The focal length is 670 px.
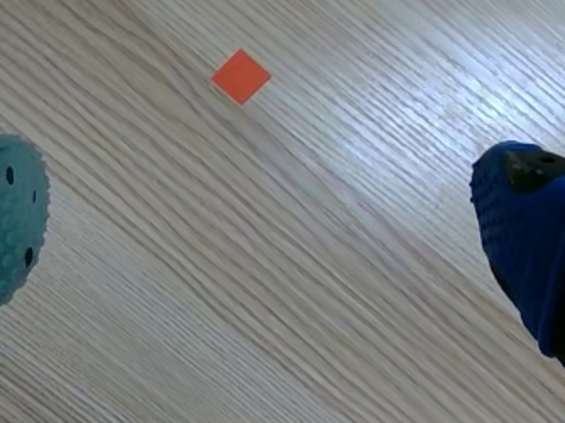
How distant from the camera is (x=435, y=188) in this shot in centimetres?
31.0

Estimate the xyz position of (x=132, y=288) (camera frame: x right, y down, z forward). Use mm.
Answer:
(-63, 32, 287)

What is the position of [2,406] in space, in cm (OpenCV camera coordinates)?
(-11.1, 7.7, 27.6)

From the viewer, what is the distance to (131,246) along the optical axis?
289mm

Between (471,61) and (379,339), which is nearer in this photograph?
(379,339)

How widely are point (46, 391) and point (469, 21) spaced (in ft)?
0.84

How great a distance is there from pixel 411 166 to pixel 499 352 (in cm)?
9.4

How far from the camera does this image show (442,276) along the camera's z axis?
30.5 centimetres

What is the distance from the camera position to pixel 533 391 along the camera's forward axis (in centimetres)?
30.3

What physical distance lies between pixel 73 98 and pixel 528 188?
0.24m

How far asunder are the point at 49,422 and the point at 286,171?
14.1cm

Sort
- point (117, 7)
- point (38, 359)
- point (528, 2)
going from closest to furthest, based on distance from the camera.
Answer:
point (38, 359), point (117, 7), point (528, 2)

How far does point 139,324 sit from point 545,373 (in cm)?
18.3

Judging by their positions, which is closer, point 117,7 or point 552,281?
point 552,281

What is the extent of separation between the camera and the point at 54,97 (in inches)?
11.50

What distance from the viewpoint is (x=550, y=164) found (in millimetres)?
102

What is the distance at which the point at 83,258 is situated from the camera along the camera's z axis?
28.6cm

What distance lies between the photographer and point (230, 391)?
288 millimetres

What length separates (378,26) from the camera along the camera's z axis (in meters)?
0.32

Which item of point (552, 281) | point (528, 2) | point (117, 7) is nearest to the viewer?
point (552, 281)

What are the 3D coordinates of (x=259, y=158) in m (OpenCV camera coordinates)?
(-0.010, -0.024, 0.301)

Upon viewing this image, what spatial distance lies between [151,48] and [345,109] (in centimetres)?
9.4
